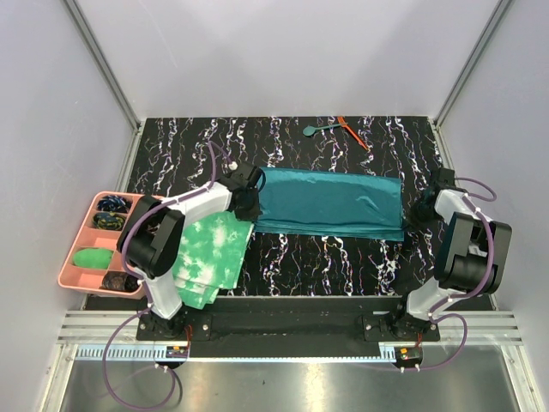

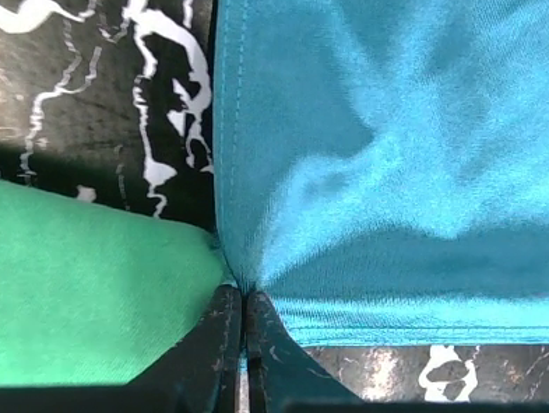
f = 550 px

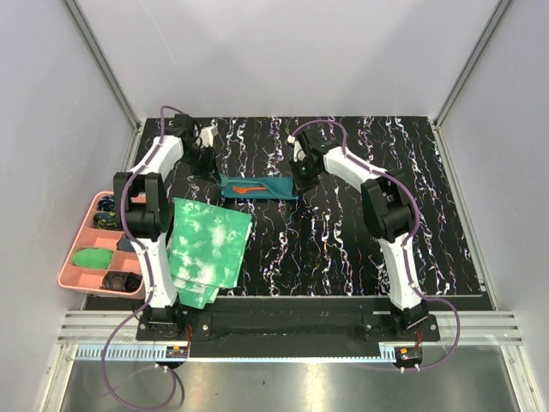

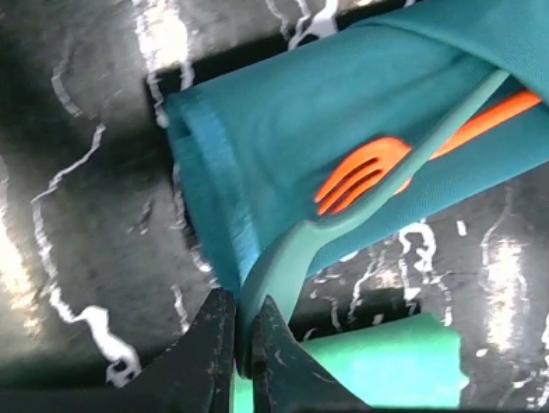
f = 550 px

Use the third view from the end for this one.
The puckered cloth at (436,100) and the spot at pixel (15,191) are eleven centimetres apart.
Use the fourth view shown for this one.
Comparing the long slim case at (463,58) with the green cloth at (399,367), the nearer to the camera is the long slim case.
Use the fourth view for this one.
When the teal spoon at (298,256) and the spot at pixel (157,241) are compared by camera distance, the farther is the spot at pixel (157,241).
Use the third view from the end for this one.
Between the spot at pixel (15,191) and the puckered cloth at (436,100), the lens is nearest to the spot at pixel (15,191).
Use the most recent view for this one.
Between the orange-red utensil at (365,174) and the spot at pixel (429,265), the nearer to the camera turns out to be the orange-red utensil at (365,174).
